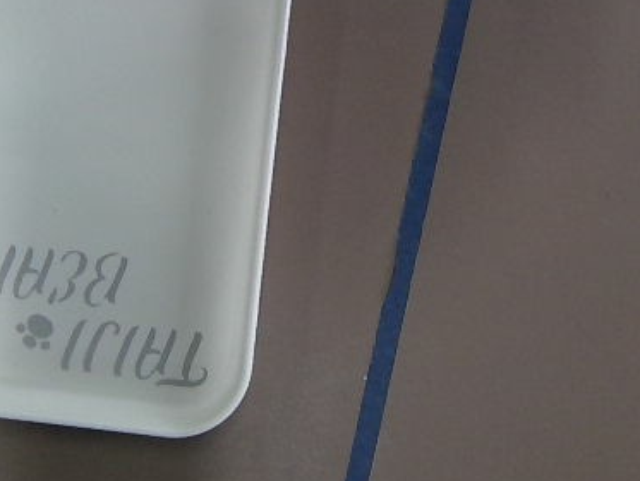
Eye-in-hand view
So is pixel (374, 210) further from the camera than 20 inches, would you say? no
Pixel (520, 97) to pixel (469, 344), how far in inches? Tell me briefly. About 4.3 inches, straight-line.
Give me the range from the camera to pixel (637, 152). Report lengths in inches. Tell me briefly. I'd estimate 13.3 inches.
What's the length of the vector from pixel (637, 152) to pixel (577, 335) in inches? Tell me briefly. About 3.2 inches, straight-line.
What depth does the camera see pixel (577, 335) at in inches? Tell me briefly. The depth is 13.8 inches.
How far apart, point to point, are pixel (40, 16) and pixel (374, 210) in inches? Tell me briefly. About 6.4 inches apart.
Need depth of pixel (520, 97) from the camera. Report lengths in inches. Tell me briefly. That's 13.1 inches.
